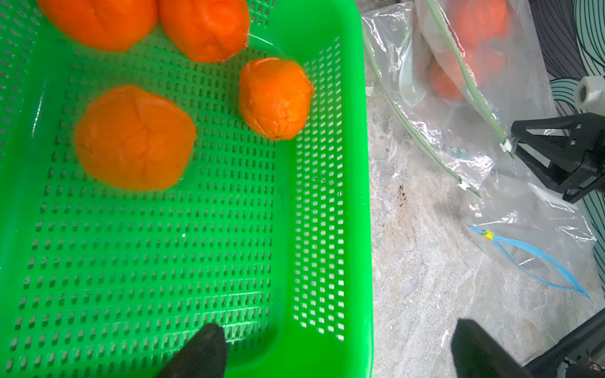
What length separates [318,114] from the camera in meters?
0.275

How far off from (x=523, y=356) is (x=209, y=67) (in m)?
0.560

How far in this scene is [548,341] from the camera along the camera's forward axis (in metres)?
0.437

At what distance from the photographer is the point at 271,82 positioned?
0.243m

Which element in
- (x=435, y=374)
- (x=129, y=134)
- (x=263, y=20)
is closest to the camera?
(x=129, y=134)

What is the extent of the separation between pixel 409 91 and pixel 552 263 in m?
0.408

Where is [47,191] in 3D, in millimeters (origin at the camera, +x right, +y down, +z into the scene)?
(-179, 0, 230)

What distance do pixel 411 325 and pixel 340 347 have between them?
0.516 feet

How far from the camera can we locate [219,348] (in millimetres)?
94

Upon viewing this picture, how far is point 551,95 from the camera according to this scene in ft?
1.943

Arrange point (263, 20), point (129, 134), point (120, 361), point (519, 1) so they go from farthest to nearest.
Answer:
point (519, 1)
point (263, 20)
point (120, 361)
point (129, 134)

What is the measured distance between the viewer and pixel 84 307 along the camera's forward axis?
23.0cm

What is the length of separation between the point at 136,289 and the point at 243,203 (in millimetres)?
99

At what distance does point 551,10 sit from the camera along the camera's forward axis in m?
0.611

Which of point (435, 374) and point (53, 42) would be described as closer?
point (53, 42)

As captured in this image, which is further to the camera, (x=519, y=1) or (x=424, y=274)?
(x=519, y=1)

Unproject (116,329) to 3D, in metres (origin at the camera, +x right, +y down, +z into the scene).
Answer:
(-0.132, 0.094, 0.235)

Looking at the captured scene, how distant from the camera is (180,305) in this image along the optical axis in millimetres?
252

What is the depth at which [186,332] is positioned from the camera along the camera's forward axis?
25.1 centimetres

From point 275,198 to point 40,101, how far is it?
0.615 ft

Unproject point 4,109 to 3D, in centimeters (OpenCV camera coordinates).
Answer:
(-19.2, -5.0, 21.1)

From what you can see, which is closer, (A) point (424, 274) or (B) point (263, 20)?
(B) point (263, 20)

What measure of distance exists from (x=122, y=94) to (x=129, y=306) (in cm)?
14.6
